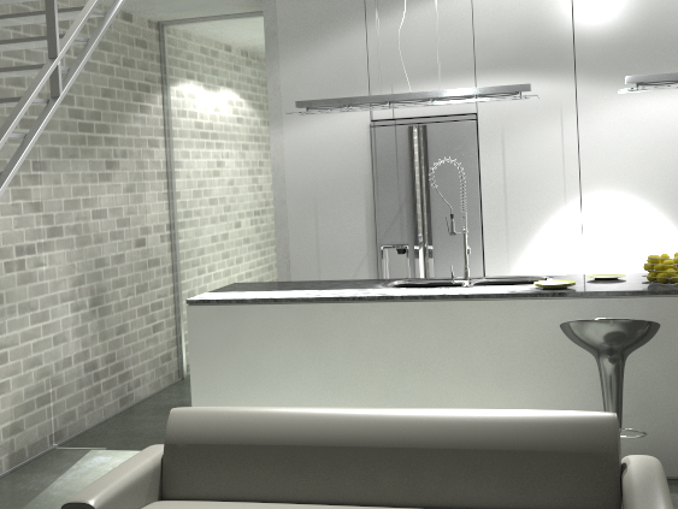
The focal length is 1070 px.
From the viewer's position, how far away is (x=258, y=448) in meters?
4.29

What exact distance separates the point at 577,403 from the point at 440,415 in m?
1.73

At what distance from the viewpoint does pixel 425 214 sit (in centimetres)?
764

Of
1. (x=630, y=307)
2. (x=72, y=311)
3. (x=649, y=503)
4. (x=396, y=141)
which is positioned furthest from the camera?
(x=396, y=141)

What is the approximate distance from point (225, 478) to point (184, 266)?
15.4 ft

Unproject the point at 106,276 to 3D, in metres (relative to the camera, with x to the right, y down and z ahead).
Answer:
(-1.68, 0.16, 7.62)

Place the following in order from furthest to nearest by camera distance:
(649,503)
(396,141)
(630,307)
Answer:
(396,141) → (630,307) → (649,503)

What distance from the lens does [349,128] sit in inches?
306

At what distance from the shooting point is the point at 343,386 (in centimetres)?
597

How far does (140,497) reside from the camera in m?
4.17

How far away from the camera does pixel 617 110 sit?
7.35 m

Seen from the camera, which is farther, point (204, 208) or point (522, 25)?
point (204, 208)

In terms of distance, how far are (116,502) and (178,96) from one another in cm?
529

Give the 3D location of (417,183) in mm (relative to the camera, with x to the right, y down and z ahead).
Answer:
(553, -507, 7639)

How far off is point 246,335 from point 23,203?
1671mm

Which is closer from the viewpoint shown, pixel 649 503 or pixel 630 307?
pixel 649 503

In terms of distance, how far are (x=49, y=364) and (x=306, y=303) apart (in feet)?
6.23

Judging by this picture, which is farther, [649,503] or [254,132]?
[254,132]

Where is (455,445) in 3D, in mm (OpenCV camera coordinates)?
(440, 725, 4125)

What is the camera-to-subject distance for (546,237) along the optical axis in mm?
7532

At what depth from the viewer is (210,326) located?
612 centimetres

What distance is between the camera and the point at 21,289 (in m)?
6.44

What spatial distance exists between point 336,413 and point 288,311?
175 centimetres
